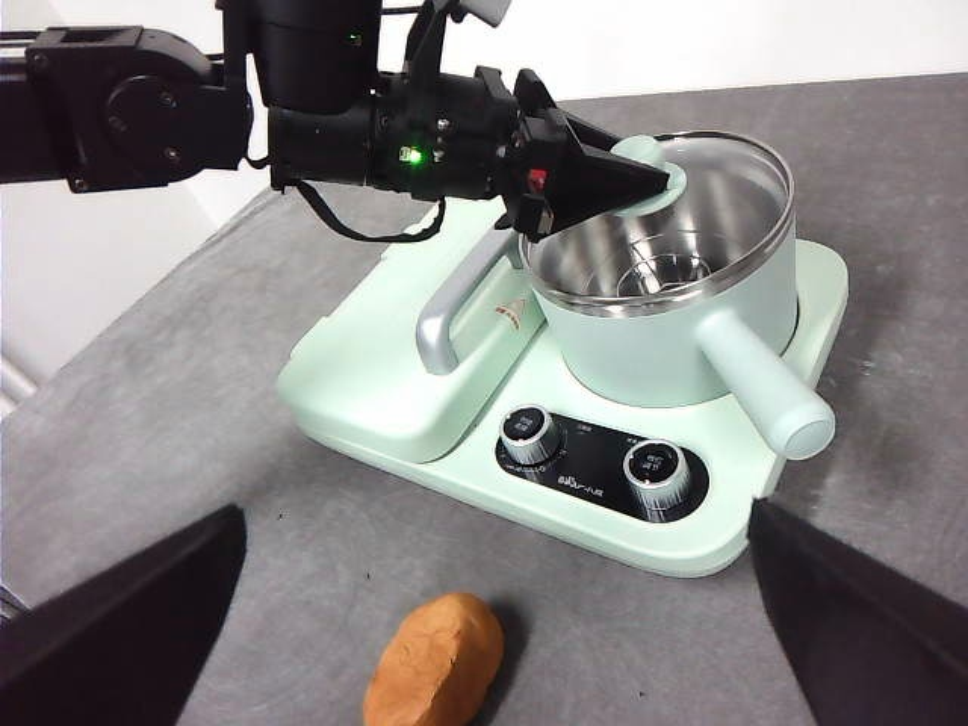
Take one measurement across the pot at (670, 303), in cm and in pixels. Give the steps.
Actual size ≈ 14.0 cm
Edges: (551, 328), (795, 286)
Size in the image = √((795 - 551)² + (328 - 286)²) = 248 px
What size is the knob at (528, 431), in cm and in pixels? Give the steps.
Actual size ≈ 3.6 cm
Edges: (517, 408), (542, 460)
Size in the image = √((542 - 517)² + (460 - 408)²) = 58 px
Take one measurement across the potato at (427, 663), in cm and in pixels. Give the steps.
Actual size ≈ 5.9 cm
Edges: (388, 645), (485, 690)
Size in the image = √((485 - 388)² + (690 - 645)²) = 107 px
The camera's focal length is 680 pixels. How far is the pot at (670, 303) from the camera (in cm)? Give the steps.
Depth = focal length × actual size / size in the image = 680 × 14.0 / 248 = 38.4 cm
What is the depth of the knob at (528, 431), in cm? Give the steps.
Depth = focal length × actual size / size in the image = 680 × 3.6 / 58 = 42.2 cm
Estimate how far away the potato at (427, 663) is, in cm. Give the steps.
Depth = focal length × actual size / size in the image = 680 × 5.9 / 107 = 37.5 cm
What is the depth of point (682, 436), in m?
0.395
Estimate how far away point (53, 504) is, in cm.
65.2
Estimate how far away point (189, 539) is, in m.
0.106
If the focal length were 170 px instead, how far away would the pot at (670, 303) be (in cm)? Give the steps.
Depth = focal length × actual size / size in the image = 170 × 14.0 / 248 = 9.6 cm
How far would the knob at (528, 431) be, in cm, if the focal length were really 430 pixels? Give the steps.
Depth = focal length × actual size / size in the image = 430 × 3.6 / 58 = 26.7 cm
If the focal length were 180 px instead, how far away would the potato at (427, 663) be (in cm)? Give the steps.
Depth = focal length × actual size / size in the image = 180 × 5.9 / 107 = 9.9 cm
